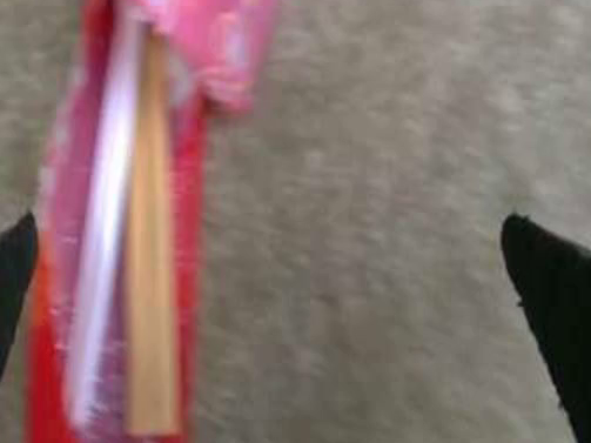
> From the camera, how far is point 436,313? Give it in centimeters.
16.2
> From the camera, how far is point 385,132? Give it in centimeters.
17.4
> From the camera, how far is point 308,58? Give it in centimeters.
17.6
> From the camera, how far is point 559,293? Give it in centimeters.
11.0
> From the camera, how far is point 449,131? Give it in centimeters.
17.7
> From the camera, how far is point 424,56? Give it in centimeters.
18.2
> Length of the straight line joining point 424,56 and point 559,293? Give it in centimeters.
8.7
